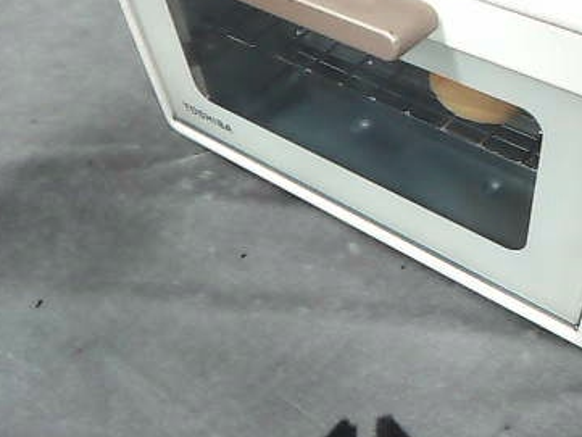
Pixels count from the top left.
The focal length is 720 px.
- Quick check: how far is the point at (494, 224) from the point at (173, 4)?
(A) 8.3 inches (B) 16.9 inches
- A
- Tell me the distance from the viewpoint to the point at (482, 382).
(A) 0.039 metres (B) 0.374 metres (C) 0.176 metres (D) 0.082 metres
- B
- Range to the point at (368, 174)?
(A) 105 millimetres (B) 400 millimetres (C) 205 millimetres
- B
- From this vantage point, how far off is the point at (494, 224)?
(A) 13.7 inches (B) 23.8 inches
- A
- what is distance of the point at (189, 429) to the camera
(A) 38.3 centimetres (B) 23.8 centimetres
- A
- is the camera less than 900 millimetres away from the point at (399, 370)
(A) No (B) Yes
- B
